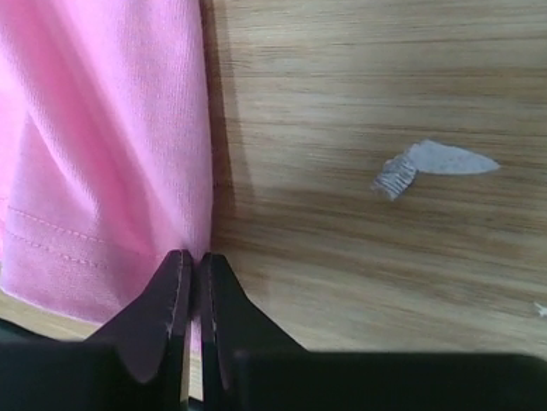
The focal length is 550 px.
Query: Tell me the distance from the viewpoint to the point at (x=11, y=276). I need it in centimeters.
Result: Around 16.8 cm.
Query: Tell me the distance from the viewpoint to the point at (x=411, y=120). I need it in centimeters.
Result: Around 11.5 cm.
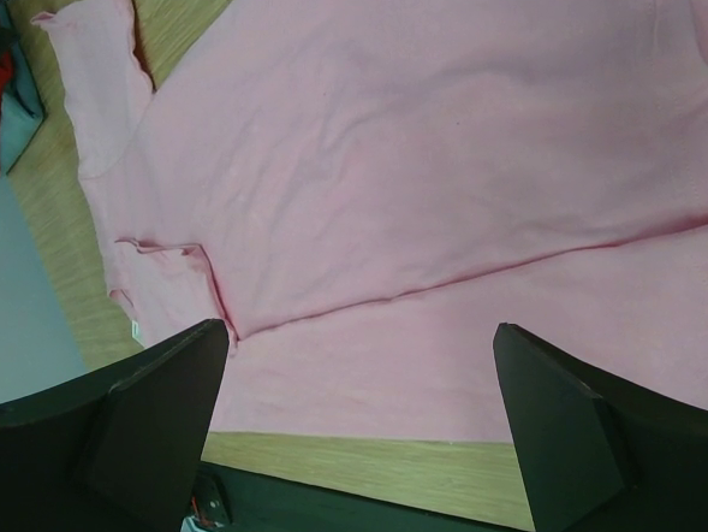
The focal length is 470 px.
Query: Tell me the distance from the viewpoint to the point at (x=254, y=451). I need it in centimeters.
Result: Around 51.3 cm.
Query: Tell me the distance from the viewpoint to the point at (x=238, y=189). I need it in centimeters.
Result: Around 39.8 cm.
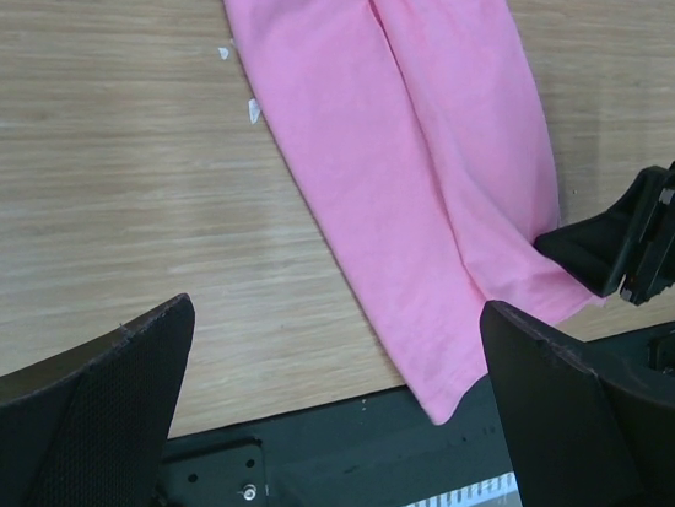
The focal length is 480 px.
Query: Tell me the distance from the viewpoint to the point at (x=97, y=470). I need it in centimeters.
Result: Around 9.1 cm.
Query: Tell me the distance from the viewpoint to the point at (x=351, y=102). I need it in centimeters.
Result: Around 35.3 cm.
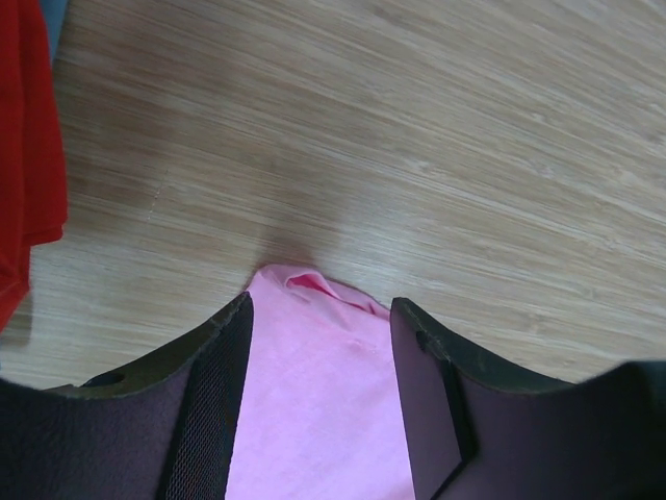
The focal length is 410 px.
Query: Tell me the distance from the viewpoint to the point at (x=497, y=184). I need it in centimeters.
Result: Around 19.4 cm.
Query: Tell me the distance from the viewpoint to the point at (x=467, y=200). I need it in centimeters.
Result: Around 19.3 cm.
